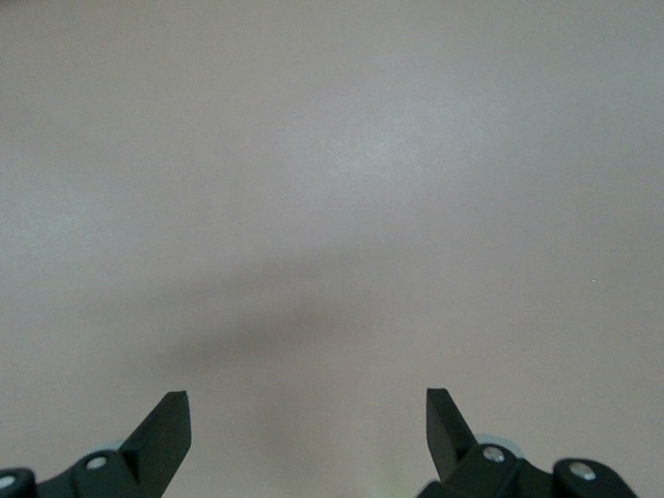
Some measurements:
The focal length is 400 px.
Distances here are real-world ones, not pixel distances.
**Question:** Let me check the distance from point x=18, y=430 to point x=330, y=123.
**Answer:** 72.1 centimetres

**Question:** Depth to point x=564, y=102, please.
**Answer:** 59.6 centimetres

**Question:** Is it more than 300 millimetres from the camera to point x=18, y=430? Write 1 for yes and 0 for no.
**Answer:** 1

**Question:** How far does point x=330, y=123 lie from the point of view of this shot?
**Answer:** 60.4 centimetres

